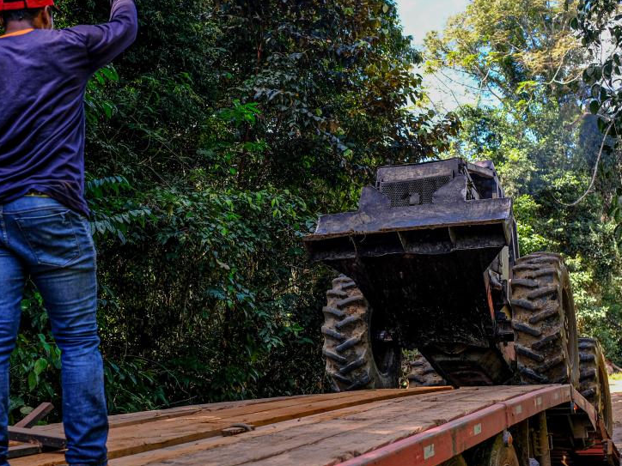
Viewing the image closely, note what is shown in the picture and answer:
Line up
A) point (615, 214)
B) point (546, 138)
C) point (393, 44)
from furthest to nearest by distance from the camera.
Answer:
point (546, 138) → point (393, 44) → point (615, 214)

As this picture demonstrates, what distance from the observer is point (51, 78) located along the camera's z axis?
262cm

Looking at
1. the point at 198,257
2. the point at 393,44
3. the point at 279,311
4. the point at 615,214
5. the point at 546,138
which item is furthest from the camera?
the point at 546,138

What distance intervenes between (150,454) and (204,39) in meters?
8.97

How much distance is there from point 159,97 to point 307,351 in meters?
4.77

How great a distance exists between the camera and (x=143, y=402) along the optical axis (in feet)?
25.6

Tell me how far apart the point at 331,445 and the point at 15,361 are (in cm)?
342

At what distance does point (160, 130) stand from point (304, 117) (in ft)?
8.80

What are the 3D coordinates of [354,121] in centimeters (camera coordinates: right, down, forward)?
(74, -190, 1280)

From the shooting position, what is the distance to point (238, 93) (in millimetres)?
12223

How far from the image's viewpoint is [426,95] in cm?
1585

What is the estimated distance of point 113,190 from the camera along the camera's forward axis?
817 cm

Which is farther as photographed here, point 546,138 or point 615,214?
point 546,138

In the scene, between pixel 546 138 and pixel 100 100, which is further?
pixel 546 138

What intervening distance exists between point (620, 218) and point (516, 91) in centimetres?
2760

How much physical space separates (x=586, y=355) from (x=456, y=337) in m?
3.03

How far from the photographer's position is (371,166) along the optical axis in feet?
41.5

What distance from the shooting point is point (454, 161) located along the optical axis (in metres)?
7.48

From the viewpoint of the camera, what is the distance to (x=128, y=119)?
9.45 m

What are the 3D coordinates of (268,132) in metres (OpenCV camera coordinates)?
(-0.67, -1.58, 11.85)

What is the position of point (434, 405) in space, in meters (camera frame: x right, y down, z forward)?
(0.81, 1.14, 4.96)

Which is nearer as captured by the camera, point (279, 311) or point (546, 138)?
point (279, 311)

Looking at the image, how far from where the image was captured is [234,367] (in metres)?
9.49
